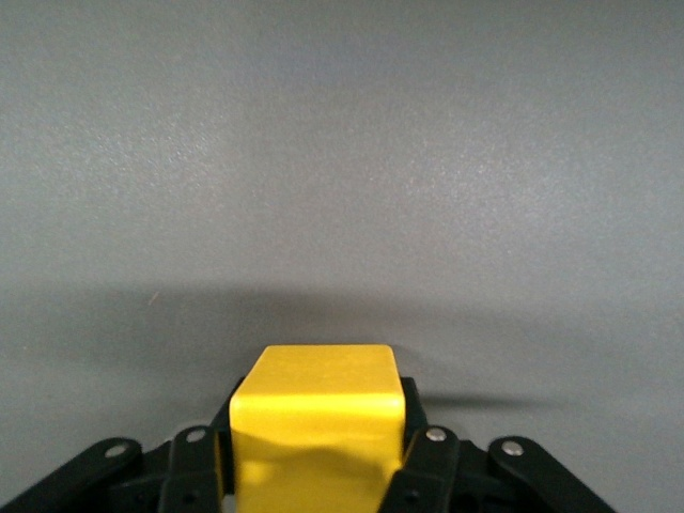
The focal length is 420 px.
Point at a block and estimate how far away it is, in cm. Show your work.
Pixel: (320, 429)
Edges: (231, 429), (404, 429)
Size in the image = 404 - 231 = 173 px
Physical size ≈ 4.7 cm
Distance = focal length × physical size / size in the image = 420 × 4.7 / 173 = 11.4 cm
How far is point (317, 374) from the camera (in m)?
0.128
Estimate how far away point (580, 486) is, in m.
0.092
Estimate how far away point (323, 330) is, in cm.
16.7
